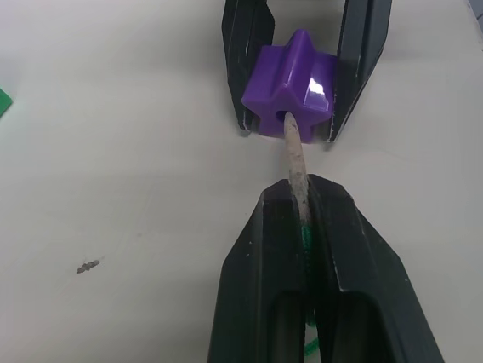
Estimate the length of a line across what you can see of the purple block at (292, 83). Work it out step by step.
True span ≈ 3.0 cm
Opposite edges: (251, 76), (334, 91)
Span in pixels = √((334 - 251)² + (91 - 76)²) = 84 px
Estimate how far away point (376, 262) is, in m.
0.063
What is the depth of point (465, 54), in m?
0.154
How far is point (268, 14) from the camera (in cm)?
13.9
